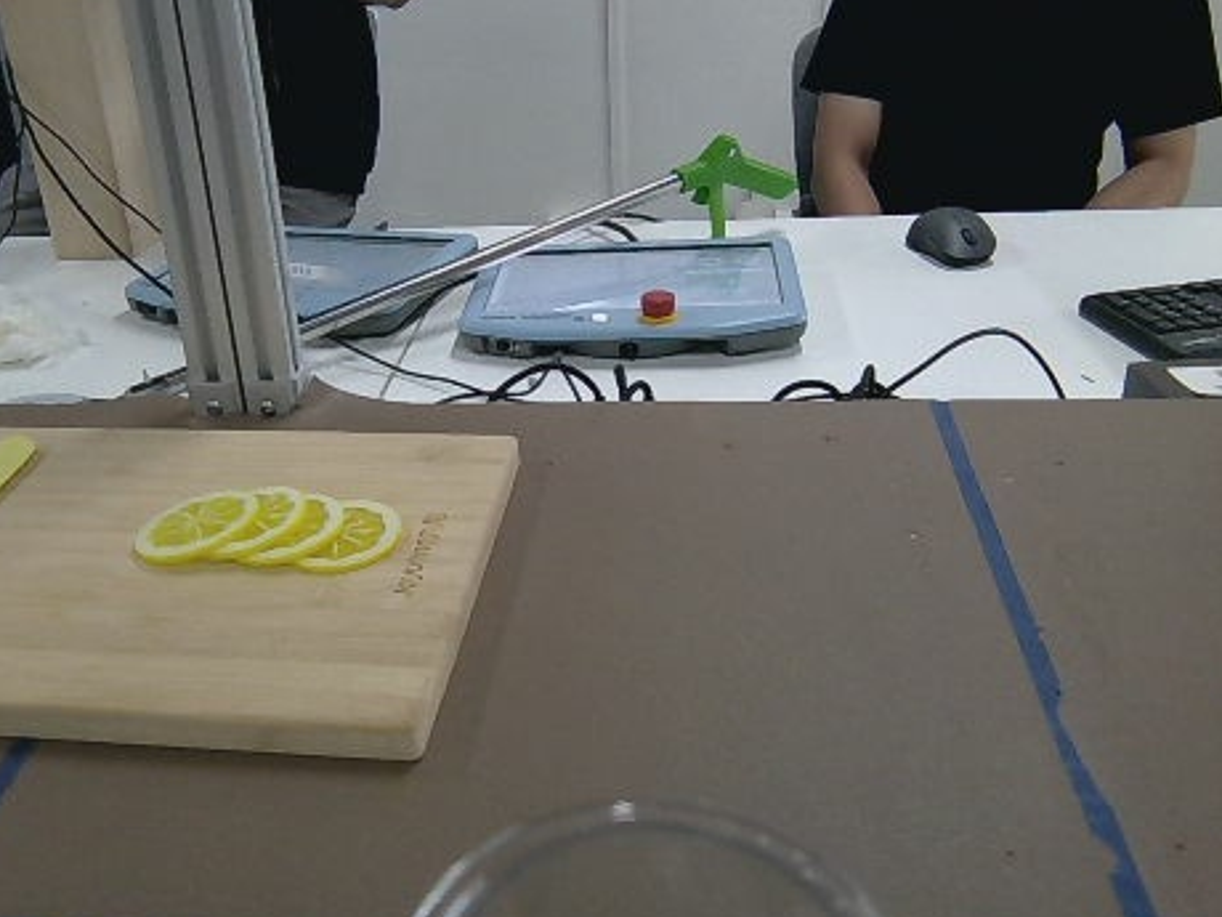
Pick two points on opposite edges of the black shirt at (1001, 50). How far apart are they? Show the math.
Physical size ~ 50.0 cm
Opposite edges: (816, 54), (1212, 46)
Size in pixels = sqrt((1212 - 816)**2 + (54 - 46)**2) = 396 px
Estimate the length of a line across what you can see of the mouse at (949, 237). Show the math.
Physical size ~ 8.4 cm
Opposite edges: (907, 237), (994, 237)
Size in pixels = 994 - 907 = 87 px
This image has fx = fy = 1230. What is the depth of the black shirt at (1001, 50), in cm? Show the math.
Distance from the camera = focal length * physical size / size in pixels = 1230 * 50.0 / 396 = 155.3 cm
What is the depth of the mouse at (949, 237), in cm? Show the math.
Distance from the camera = focal length * physical size / size in pixels = 1230 * 8.4 / 87 = 118.8 cm
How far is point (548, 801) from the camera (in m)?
0.436
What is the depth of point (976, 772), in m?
0.439
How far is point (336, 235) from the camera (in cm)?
127.8
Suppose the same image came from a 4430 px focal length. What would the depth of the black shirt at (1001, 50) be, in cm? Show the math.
Distance from the camera = focal length * physical size / size in pixels = 4430 * 50.0 / 396 = 559.3 cm
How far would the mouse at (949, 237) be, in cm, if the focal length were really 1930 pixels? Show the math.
Distance from the camera = focal length * physical size / size in pixels = 1930 * 8.4 / 87 = 186.3 cm
